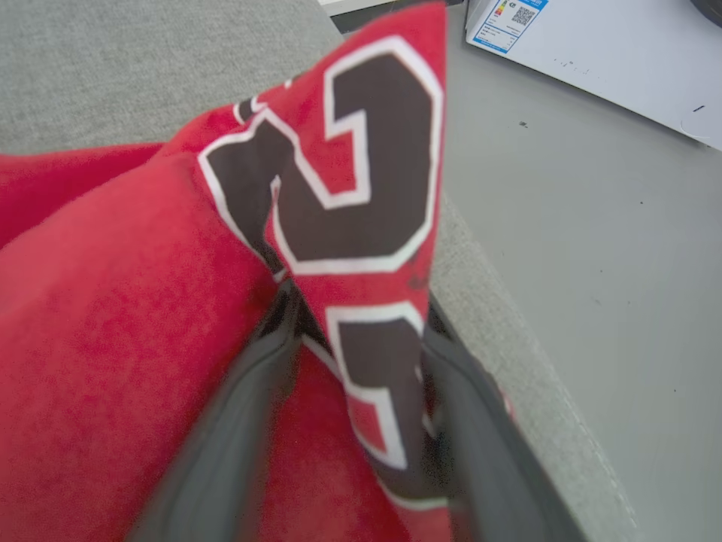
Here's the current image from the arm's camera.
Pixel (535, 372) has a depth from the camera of 6.0 in.
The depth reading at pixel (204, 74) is 5.3 in.
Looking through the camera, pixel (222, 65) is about 5.5 in away.
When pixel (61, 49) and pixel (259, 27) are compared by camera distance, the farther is pixel (259, 27).
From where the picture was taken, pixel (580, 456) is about 5.8 in away.
